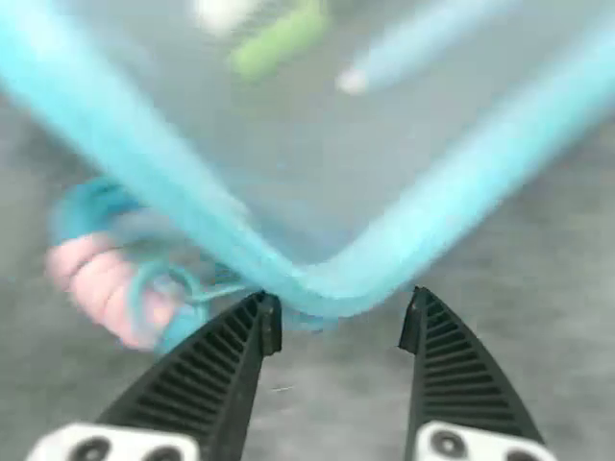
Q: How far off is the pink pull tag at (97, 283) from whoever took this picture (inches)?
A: 5.6 in
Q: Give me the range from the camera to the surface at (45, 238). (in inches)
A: 5.7 in
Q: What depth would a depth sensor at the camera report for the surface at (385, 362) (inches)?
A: 6.2 in
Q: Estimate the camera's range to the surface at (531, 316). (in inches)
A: 6.1 in
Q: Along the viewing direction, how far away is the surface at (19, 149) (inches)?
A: 5.4 in
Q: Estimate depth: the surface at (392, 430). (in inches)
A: 6.4 in
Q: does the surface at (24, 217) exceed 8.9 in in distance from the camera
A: no
